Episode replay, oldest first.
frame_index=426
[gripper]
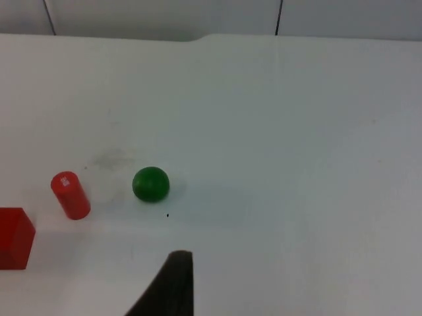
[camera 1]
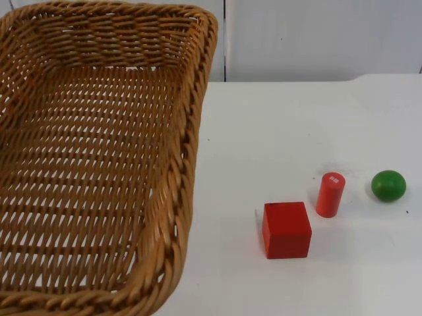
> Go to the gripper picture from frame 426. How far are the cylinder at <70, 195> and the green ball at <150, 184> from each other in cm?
The straight-line distance between the cylinder at <70, 195> and the green ball at <150, 184> is 8.8 centimeters.
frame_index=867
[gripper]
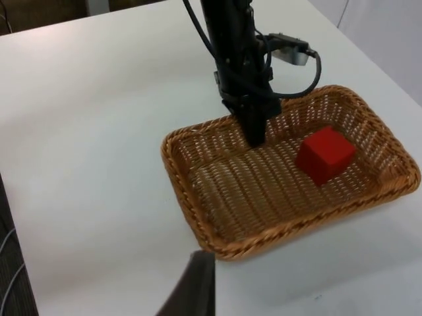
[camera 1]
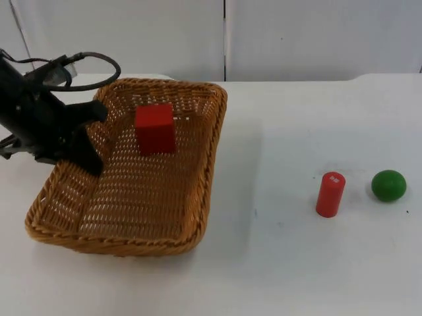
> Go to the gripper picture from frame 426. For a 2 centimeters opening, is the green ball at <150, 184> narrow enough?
no
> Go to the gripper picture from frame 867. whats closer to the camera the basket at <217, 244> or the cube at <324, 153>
Of the cube at <324, 153> and the basket at <217, 244>, the one nearer the lens is the basket.
